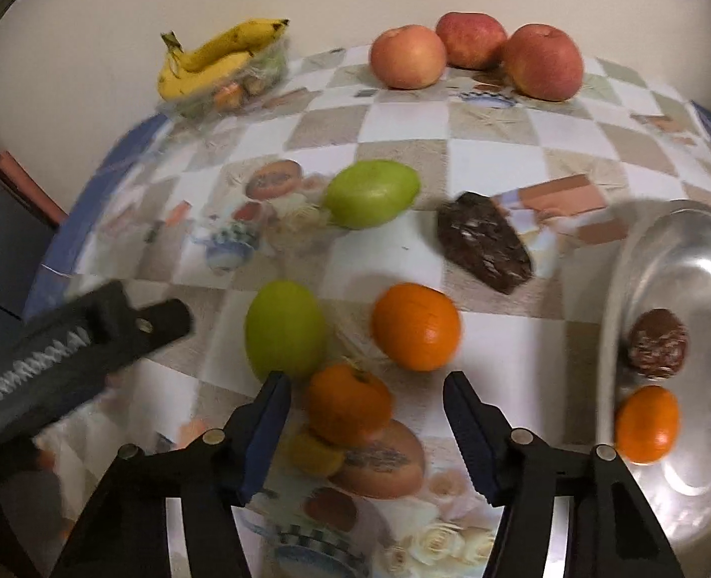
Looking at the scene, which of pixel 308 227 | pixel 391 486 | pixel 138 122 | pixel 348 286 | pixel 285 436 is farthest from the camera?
pixel 138 122

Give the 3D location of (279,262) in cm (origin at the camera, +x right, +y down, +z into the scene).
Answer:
(-4.7, -1.6, 18.7)

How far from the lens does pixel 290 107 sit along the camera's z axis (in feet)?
0.890

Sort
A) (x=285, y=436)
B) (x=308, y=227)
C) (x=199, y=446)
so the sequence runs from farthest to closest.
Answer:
(x=308, y=227), (x=285, y=436), (x=199, y=446)

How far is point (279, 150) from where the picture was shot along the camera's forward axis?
0.777ft

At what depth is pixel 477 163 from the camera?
175 millimetres

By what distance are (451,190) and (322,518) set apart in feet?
0.630

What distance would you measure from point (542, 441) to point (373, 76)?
343 millimetres

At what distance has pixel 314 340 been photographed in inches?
5.10

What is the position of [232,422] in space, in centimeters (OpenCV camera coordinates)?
(-3.7, 3.9, 8.0)

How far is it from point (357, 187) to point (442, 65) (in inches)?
7.08

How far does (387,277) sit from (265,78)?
0.314 meters

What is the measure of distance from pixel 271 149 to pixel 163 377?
0.661ft

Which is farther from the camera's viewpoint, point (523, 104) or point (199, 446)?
point (523, 104)

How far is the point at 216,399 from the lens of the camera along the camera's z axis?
15.6 centimetres

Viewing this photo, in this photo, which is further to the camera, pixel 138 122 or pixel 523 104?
pixel 138 122

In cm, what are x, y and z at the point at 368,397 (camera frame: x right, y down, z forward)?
(0.5, 4.1, 11.2)

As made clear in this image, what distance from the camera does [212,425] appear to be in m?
0.149

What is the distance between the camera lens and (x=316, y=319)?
5.28 inches

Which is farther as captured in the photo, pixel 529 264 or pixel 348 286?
pixel 348 286

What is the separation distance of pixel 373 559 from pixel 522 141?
10.26 inches

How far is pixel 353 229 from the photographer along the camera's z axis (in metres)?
0.182

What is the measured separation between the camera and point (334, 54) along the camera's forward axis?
0.329 m
